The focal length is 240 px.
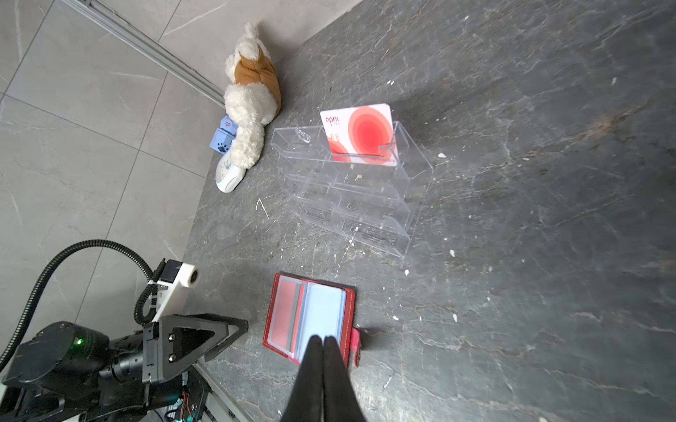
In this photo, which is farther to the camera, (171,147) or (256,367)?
(171,147)

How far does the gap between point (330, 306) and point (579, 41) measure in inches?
13.98

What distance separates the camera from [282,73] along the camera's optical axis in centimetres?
59.6

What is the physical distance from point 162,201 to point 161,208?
2.1 cm

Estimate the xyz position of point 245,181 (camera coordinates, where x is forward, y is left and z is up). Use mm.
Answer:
(576, 190, 67)

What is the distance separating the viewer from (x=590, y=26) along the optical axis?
21.4cm

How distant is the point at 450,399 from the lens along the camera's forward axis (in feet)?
0.68

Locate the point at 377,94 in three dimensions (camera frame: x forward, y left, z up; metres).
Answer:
(0.364, -0.082, 0.167)

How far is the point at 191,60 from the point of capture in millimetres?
754

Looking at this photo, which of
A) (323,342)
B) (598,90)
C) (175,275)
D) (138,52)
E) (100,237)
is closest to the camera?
(323,342)

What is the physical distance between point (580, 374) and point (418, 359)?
4.46 inches

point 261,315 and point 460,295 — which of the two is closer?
point 460,295

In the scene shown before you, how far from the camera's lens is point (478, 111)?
0.844 ft

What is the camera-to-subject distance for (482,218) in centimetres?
22.8

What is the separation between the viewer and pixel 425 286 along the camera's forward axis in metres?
0.25

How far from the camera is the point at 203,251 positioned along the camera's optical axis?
625mm

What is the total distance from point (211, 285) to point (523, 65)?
24.75 inches

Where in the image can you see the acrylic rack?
(351,204)
